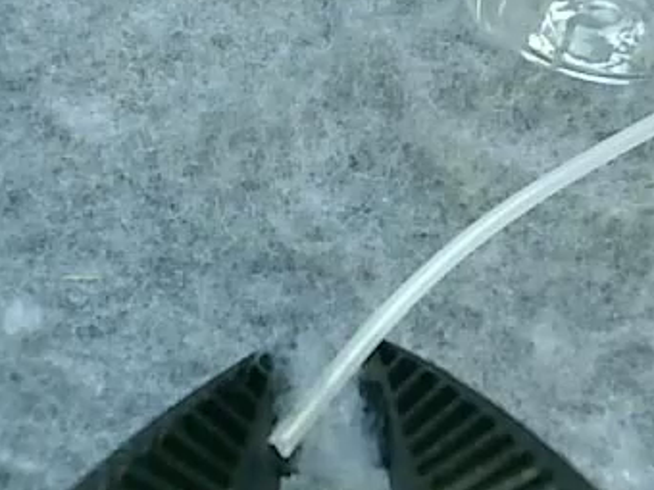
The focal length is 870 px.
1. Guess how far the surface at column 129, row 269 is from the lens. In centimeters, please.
It's roughly 14.2 cm from the lens.
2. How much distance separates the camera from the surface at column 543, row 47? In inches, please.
The depth is 5.6 in.
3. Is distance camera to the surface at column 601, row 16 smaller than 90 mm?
No
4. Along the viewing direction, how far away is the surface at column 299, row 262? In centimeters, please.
Its depth is about 14.0 cm.
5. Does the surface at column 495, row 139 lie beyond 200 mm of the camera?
No
